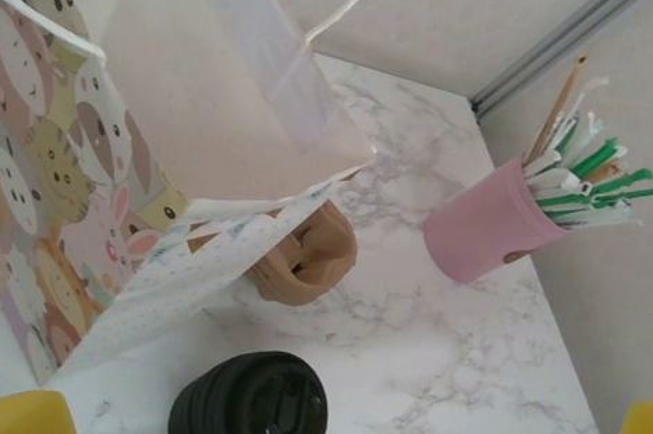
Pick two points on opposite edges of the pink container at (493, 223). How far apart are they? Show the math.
Physical size ≈ 10.3 cm
Edges: (465, 192), (512, 262)
Size in the image = √((512 − 465)² + (262 − 192)²) = 84 px
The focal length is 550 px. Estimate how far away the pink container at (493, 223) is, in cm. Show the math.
Depth = focal length × physical size / size in the image = 550 × 10.3 / 84 = 67.4 cm
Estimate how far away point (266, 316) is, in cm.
51.5
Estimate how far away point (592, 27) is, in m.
0.825
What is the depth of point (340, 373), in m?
0.537
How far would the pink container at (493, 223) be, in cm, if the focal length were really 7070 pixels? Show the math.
Depth = focal length × physical size / size in the image = 7070 × 10.3 / 84 = 866.9 cm
